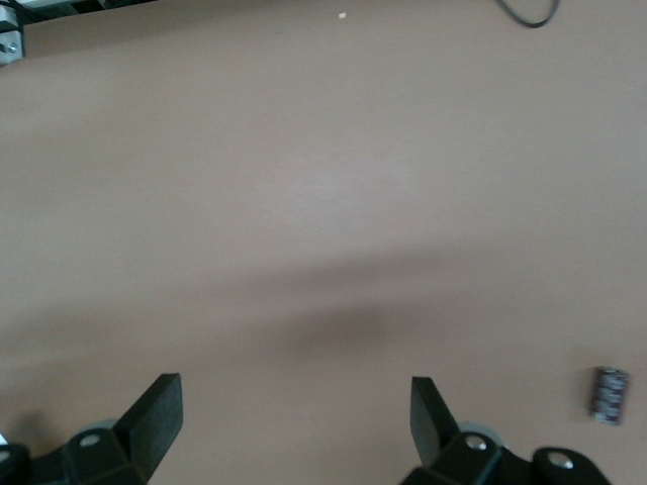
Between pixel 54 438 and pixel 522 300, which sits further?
pixel 54 438

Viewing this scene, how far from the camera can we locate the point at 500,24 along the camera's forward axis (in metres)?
0.460

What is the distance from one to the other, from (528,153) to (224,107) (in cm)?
37.3

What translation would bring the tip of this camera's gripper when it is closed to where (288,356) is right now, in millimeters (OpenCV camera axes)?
(-37, 83, 335)

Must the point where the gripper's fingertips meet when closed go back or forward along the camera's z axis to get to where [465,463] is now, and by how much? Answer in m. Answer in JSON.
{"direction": "back", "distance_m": 0.067}

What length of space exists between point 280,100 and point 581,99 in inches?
14.18

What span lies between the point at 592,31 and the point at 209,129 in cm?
47.1

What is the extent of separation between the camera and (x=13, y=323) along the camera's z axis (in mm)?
516

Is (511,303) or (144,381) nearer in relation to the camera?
(511,303)

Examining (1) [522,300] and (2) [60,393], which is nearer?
(1) [522,300]

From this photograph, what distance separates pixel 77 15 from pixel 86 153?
6.70 inches

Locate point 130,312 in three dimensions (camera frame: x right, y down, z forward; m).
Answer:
(-0.254, 0.089, 0.507)

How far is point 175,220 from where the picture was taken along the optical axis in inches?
19.51

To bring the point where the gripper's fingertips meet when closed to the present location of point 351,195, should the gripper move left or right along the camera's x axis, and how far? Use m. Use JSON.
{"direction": "right", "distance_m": 0.042}

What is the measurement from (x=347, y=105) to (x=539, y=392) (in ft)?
1.406

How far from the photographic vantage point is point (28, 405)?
0.523 m

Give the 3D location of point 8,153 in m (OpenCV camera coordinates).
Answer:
(-0.411, -0.118, 0.501)

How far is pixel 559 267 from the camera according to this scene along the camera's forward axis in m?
0.474

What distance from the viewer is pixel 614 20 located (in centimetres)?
45.3

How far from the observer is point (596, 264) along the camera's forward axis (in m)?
0.471

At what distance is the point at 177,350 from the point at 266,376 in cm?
12.1

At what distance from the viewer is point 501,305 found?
1.577 ft

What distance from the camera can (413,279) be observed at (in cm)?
48.4

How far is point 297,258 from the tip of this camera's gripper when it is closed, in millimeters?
330

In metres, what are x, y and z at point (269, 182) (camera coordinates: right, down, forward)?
(-0.070, -0.077, 0.486)
